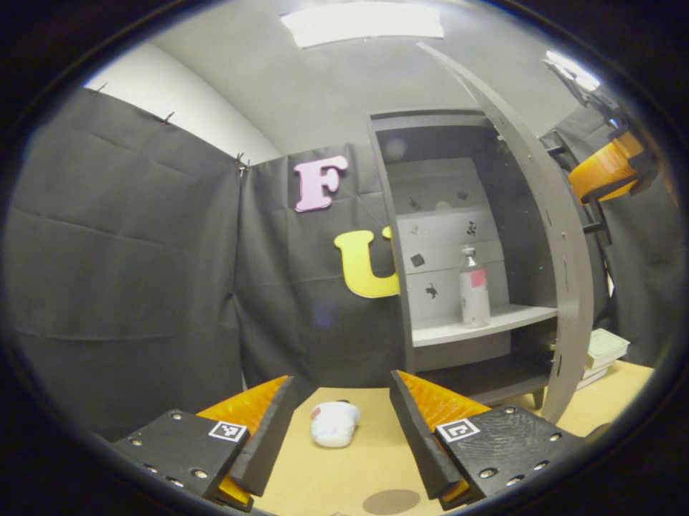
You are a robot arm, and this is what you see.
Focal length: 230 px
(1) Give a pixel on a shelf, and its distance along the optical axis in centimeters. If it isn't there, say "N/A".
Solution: (x=495, y=323), 42.7cm
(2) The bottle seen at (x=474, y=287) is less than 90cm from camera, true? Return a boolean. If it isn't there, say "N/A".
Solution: true
